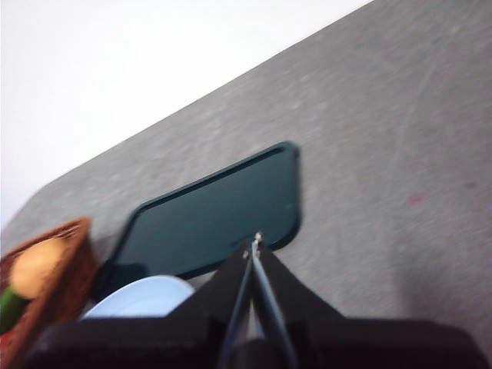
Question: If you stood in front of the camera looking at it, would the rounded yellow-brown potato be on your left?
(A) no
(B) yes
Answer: (A) no

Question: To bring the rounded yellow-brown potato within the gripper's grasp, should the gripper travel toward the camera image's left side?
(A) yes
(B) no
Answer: (A) yes

